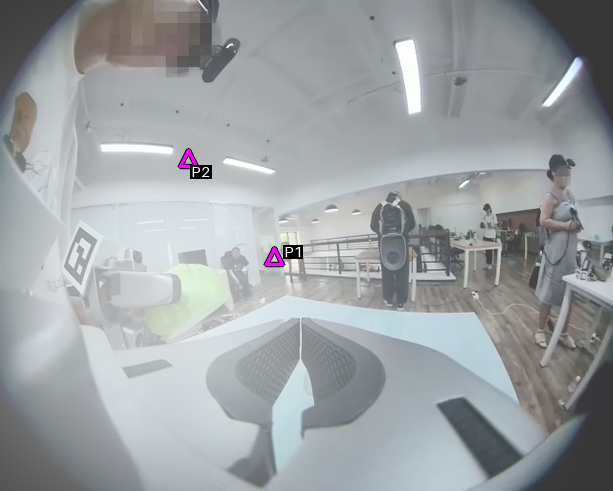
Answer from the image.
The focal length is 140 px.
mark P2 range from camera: 8.6 feet.
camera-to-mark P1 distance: 15.7 feet.
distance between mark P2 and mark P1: 12.2 feet.
